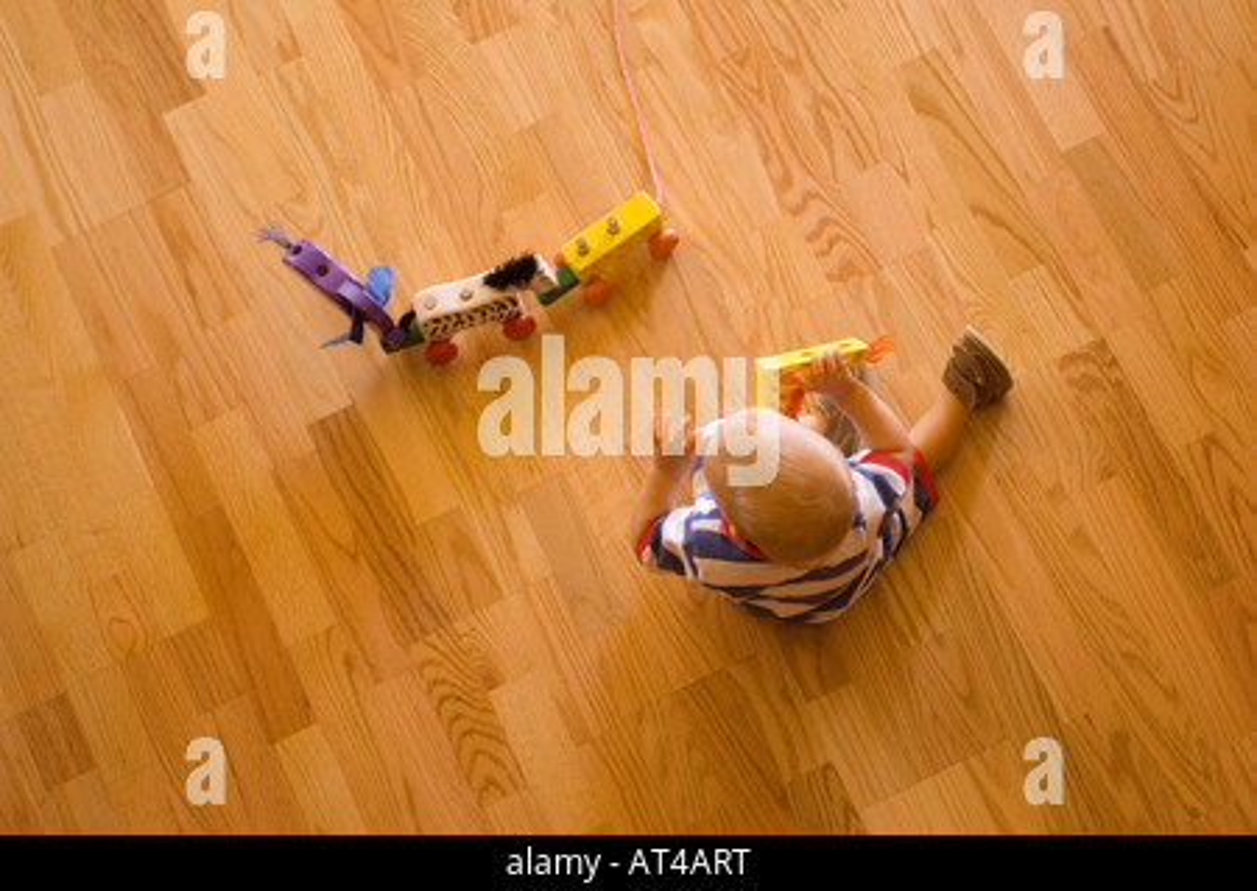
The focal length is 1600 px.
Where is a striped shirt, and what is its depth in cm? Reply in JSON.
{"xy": [783, 582], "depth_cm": 167.2}
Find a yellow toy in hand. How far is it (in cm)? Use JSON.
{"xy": [797, 372], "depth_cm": 174.9}
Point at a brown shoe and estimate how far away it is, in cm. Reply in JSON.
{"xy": [976, 372], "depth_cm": 179.4}
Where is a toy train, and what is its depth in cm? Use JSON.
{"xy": [481, 289], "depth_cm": 180.3}
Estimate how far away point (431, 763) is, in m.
1.829
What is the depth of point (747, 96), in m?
1.902
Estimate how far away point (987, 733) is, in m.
1.792
